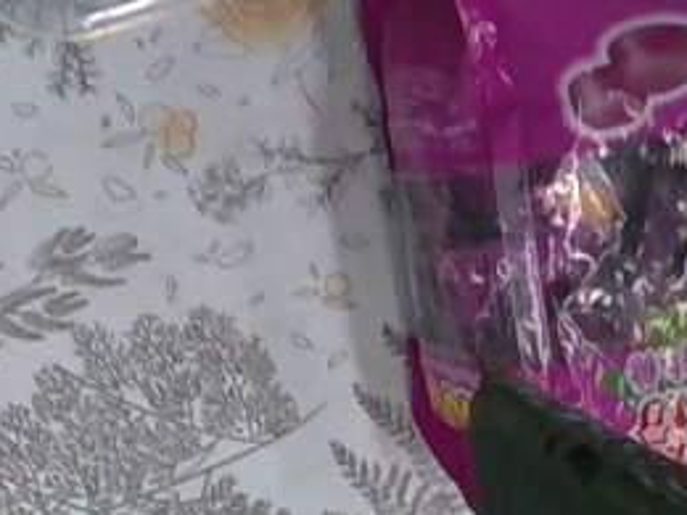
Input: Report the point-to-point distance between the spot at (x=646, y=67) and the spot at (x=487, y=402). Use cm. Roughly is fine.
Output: 16 centimetres.
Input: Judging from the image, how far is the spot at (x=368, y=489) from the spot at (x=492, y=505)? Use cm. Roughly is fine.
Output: 21 centimetres.
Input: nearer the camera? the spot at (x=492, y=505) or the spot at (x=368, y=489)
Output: The spot at (x=492, y=505).
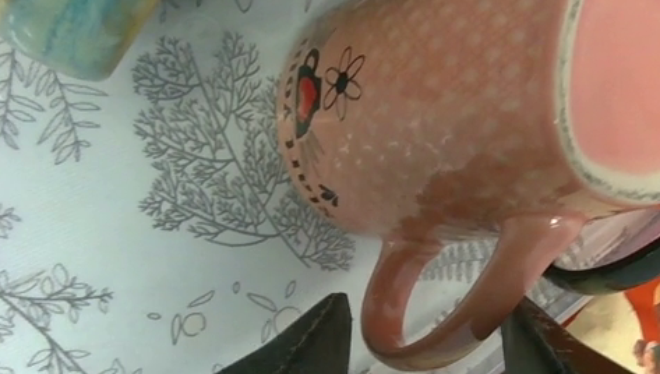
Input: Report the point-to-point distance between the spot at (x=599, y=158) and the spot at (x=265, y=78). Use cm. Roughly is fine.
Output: 10 centimetres.
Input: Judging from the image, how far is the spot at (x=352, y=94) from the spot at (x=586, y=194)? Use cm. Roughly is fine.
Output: 5 centimetres.
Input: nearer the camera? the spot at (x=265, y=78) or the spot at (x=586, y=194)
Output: The spot at (x=586, y=194).
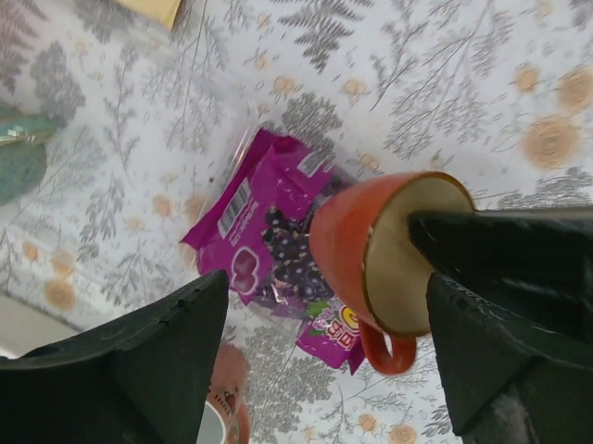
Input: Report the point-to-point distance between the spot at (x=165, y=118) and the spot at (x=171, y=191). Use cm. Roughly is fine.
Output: 7 centimetres.
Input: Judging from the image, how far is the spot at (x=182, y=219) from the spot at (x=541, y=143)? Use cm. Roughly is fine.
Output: 32 centimetres.
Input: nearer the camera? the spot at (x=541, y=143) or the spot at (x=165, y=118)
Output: The spot at (x=541, y=143).
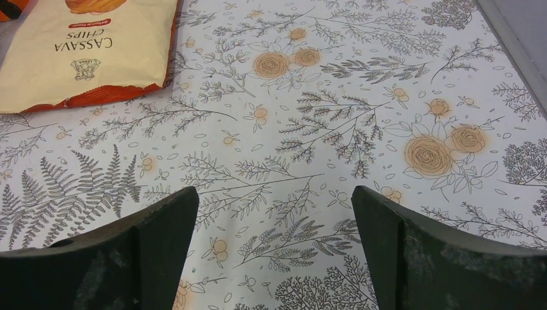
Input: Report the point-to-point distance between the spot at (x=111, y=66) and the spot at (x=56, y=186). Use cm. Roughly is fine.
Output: 14 centimetres.
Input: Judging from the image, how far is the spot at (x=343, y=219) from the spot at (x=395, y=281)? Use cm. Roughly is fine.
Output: 12 centimetres.
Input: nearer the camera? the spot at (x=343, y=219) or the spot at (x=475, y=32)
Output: The spot at (x=343, y=219).
